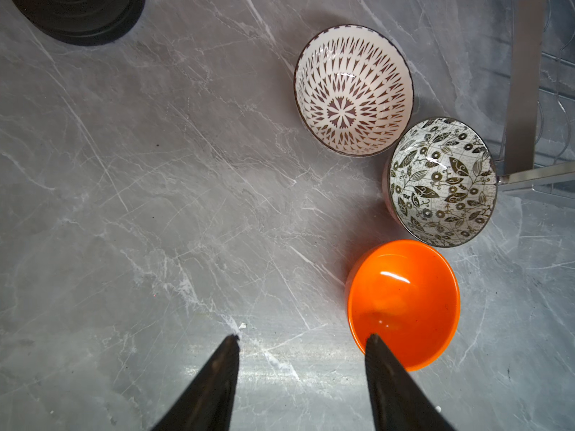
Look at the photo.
**Question:** Which is closer to the robot gripper's fingertips: the orange bowl located at (404, 299), or the white lattice bowl located at (353, 89)?
**Answer:** the orange bowl

**Question:** Lateral avoidance of the leaf-patterned bowl located at (443, 182): which direction should the gripper move?
**Answer:** left

**Question:** With a forward move of 9 centimeters, do the fingertips end up short of where they'd be level with the leaf-patterned bowl located at (443, 182)?
**Answer:** yep

**Question:** Which vertical direction in the frame gets the leaf-patterned bowl located at (443, 182) over to the white lattice bowl located at (353, 89)?
**Answer:** up

